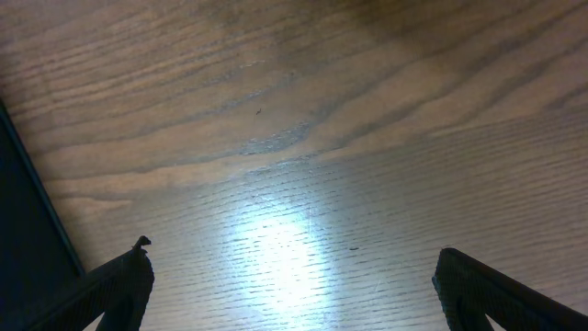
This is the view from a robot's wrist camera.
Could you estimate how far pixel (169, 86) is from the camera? 19.8 centimeters
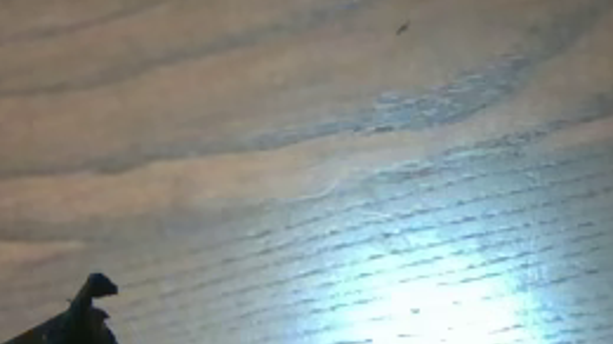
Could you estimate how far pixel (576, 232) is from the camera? 20.2 centimeters
